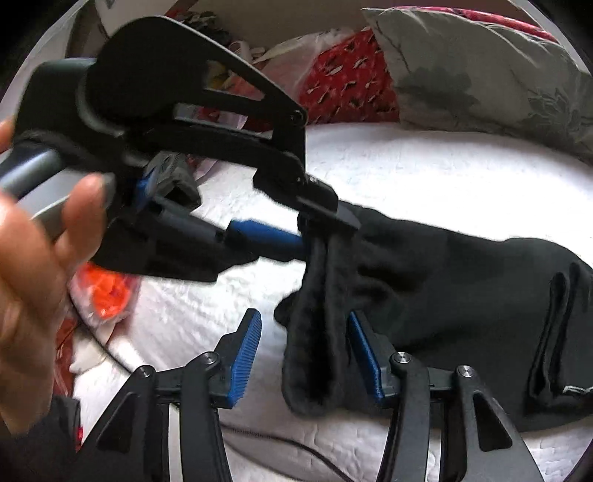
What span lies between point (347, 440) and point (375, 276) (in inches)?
4.38

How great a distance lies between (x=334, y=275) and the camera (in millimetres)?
114

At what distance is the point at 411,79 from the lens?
0.291 m

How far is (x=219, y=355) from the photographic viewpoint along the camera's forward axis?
0.250 feet

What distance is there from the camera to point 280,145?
0.084m

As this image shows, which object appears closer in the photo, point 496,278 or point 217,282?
point 496,278

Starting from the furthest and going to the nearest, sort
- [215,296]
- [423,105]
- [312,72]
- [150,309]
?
[312,72], [423,105], [150,309], [215,296]

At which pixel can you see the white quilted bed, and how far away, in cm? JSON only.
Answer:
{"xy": [426, 167], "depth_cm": 24.9}

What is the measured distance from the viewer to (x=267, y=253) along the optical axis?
12.0 centimetres

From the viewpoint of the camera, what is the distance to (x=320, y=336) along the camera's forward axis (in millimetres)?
109

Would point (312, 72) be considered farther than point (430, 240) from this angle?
Yes

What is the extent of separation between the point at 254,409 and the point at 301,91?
636 mm

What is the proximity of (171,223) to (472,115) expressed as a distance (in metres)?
0.492

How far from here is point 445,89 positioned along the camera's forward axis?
27.0cm

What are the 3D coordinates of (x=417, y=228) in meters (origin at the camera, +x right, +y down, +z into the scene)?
(0.085, -0.019, 0.152)

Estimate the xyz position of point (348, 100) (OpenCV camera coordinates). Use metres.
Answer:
(0.114, -0.374, 0.456)

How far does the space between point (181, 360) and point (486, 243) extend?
30.3cm

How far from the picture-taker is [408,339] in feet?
0.416
